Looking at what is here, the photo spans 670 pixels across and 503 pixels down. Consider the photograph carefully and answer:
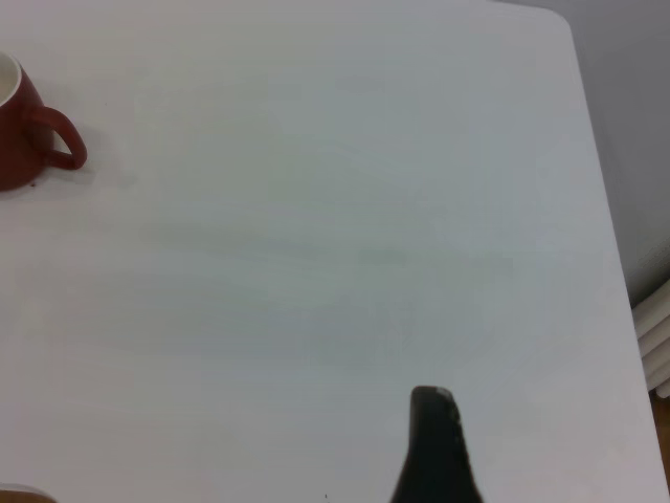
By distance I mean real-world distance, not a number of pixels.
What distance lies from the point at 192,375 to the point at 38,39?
1.252 ft

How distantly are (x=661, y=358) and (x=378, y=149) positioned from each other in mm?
1007

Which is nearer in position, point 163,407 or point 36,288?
point 163,407

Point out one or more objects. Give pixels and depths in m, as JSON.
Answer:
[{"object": "red cup", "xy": [23, 126], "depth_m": 0.487}]

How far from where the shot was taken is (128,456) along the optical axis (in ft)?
1.444

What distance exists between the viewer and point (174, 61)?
0.629 metres

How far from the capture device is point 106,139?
1.879 ft

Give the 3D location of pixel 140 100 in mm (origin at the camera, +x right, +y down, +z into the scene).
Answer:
(-176, -147, 600)

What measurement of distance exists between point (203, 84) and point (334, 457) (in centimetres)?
37.2

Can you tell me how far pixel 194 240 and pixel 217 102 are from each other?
0.510ft

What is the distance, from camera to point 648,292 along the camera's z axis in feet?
4.033

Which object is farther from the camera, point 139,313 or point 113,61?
point 113,61

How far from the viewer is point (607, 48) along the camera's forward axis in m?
0.765

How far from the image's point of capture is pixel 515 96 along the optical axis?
2.143ft

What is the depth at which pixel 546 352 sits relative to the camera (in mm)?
512

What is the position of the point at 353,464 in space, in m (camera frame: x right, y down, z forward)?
(0.017, 0.147, 0.453)

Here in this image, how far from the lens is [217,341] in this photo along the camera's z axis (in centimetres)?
48.8

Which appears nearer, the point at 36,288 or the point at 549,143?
the point at 36,288
